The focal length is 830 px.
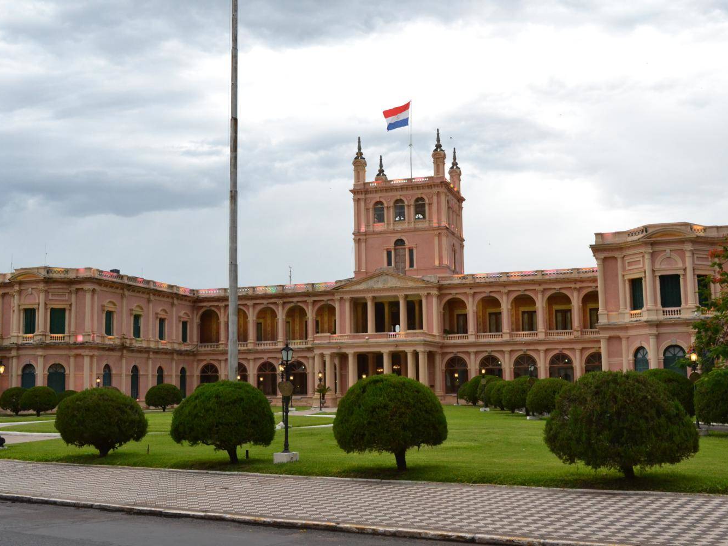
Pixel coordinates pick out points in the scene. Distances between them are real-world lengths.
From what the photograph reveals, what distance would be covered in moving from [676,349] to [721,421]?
23.9 metres

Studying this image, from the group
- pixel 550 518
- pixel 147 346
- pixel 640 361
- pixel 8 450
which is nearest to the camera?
pixel 550 518

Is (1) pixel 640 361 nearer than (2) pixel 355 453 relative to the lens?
No

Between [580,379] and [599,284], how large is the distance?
37.7 metres

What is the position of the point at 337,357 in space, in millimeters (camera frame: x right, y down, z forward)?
(-2086, 6581, 64684)

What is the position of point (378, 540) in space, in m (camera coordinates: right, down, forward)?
(0.20, 3.75, 11.64)

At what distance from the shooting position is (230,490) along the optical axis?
1646cm

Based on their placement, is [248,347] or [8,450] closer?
[8,450]

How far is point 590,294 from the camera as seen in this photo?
209 feet

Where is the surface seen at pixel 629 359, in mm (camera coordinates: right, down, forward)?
(16259, 5303, 50839)

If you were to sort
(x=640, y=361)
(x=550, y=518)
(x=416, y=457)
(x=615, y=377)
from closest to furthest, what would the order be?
1. (x=550, y=518)
2. (x=615, y=377)
3. (x=416, y=457)
4. (x=640, y=361)

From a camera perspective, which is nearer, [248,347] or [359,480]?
[359,480]

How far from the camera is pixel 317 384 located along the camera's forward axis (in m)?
63.7

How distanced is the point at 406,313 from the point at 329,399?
901 cm

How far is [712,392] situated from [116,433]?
59.4 feet

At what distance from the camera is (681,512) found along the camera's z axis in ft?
41.6

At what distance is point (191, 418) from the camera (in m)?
19.3

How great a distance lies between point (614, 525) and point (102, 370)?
173 feet

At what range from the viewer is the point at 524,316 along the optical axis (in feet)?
220

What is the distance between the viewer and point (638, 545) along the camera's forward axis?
34.6ft

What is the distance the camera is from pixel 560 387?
35013 millimetres

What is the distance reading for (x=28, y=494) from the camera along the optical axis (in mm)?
16364

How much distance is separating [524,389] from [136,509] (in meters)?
29.4
